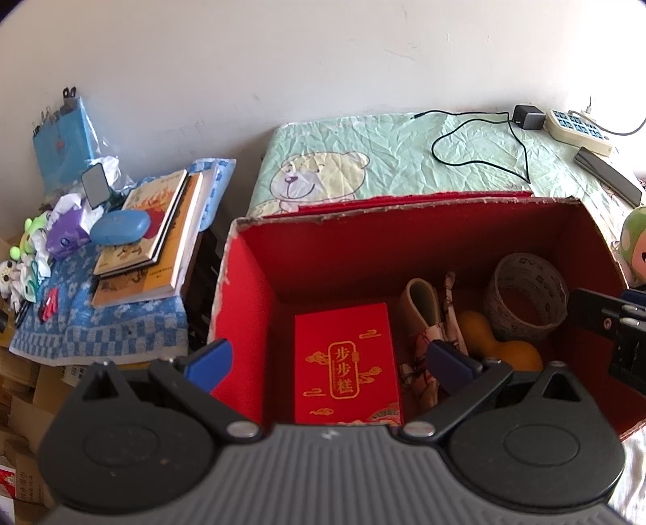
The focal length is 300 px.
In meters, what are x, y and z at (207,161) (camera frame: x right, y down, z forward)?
(-0.255, -0.217, 0.546)

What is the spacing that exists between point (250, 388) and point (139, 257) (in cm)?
28.7

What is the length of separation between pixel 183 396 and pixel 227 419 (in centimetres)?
1.8

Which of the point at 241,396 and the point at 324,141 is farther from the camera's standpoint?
the point at 324,141

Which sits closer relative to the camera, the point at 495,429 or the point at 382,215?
the point at 495,429

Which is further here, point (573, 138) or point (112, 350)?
point (573, 138)

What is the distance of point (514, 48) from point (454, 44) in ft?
0.448

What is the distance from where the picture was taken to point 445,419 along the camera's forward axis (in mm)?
64

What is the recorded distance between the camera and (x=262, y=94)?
0.512 meters

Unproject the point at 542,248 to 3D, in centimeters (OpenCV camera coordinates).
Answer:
(20.6, -1.9, 24.4)

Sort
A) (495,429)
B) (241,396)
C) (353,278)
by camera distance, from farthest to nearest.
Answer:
(353,278) > (241,396) > (495,429)

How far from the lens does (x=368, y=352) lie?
0.232 meters

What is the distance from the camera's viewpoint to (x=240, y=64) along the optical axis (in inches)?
17.94

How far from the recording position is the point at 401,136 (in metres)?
0.490

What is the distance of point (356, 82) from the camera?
0.496 metres

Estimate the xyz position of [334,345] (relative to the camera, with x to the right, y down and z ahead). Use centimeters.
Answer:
(0.1, 6.3, 24.1)

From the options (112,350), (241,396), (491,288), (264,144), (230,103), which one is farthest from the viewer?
(264,144)

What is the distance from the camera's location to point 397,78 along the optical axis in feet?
1.590

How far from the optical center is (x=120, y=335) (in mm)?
344

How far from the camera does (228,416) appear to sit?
0.211 ft

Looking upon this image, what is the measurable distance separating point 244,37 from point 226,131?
21.7 cm

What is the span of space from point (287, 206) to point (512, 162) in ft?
1.240
